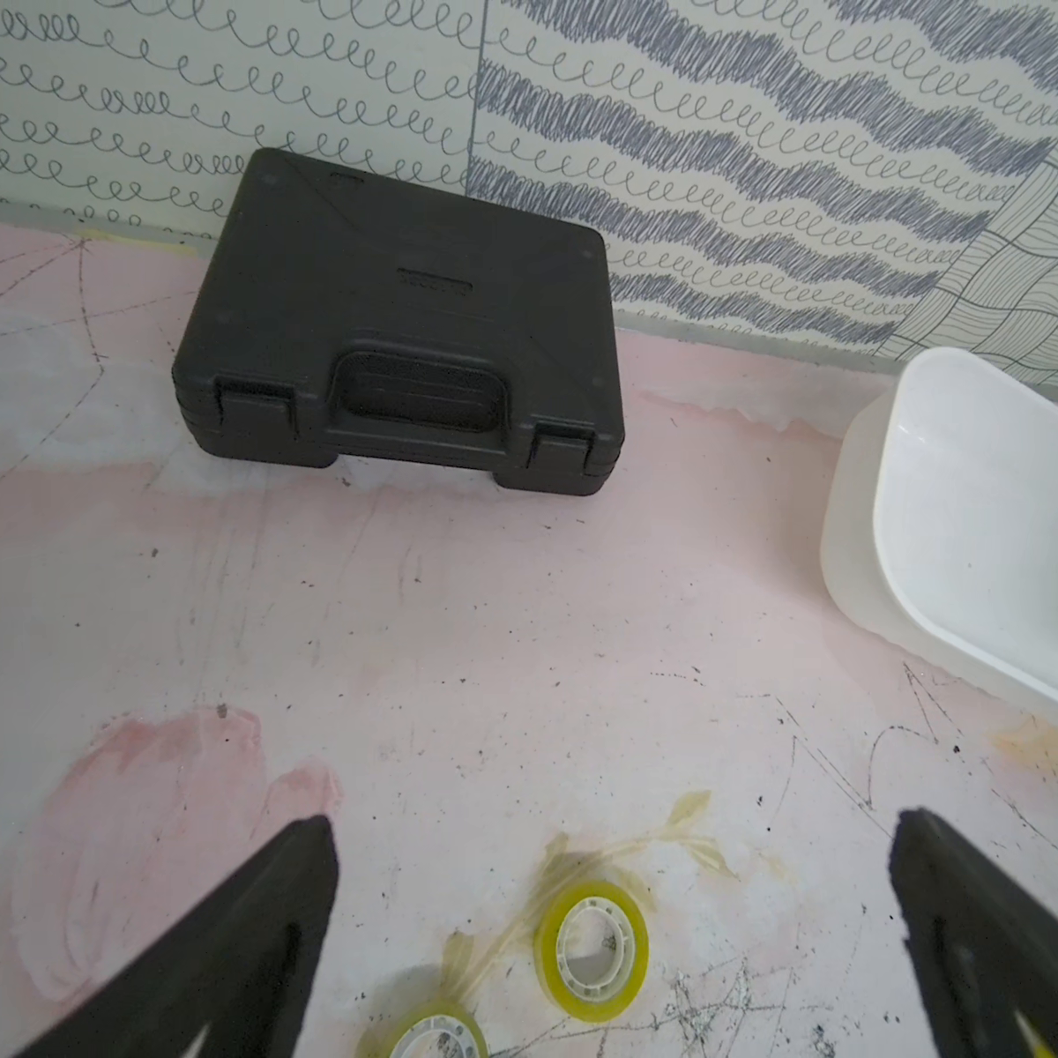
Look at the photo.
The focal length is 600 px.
<question>Let's figure out how wide the shut black hard-shell case seen at x=400, y=319 is. [cm]</question>
<answer>22.6</answer>
<question>How far is the shut black hard-shell case seen at x=400, y=319 from where the picture was taken, in cm?</question>
<answer>33.4</answer>
